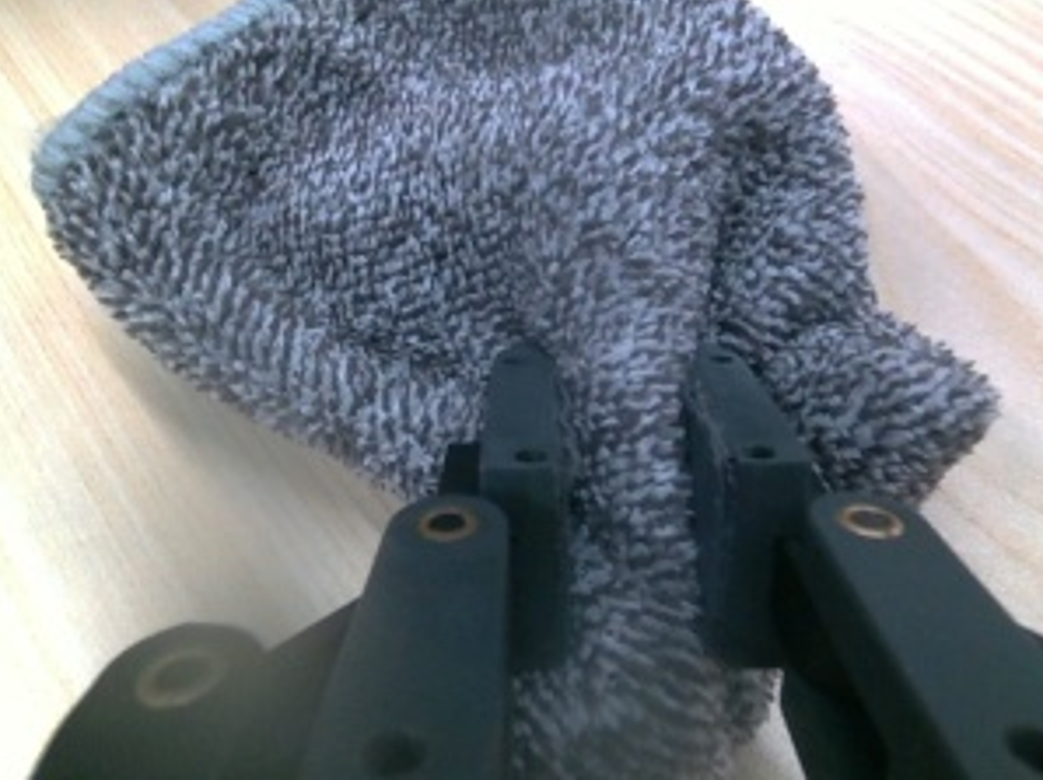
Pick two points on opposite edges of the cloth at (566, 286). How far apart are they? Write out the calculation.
True size ≈ 7.9 cm
Edge pixels: (361, 471), (811, 66)
Apparent size = √((811 − 361)² + (471 − 66)²) = 605 px
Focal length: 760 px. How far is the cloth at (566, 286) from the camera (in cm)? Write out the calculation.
Distance = focal length × true size ÷ apparent size = 760 × 7.9 ÷ 605 = 9.9 cm
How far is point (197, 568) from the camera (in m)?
0.12
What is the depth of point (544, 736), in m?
0.08
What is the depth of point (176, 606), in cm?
11.4
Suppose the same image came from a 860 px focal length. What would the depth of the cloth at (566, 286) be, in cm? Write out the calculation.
Distance = focal length × true size ÷ apparent size = 860 × 7.9 ÷ 605 = 11.2 cm
